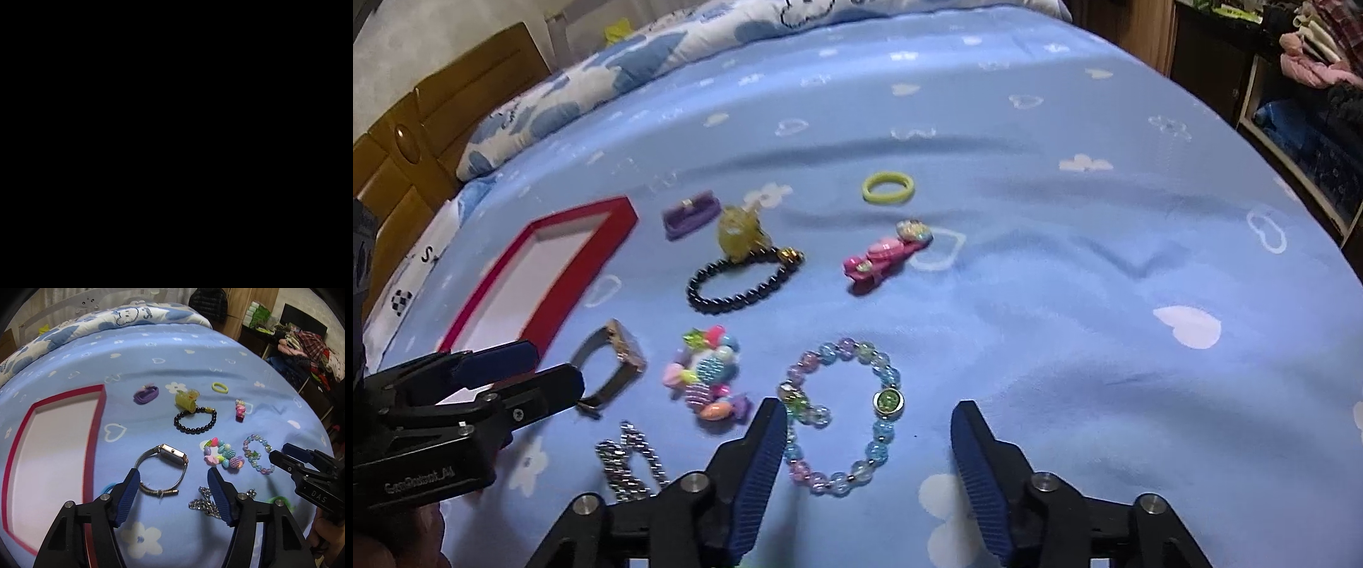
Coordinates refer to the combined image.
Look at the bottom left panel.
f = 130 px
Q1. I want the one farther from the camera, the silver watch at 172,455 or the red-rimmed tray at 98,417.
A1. the red-rimmed tray

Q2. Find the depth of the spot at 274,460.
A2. 13 centimeters

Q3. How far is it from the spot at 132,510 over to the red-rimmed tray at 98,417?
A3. 14 centimeters

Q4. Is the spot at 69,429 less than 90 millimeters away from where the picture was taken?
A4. no

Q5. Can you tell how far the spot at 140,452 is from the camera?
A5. 17 centimeters

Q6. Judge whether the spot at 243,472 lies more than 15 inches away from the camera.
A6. no

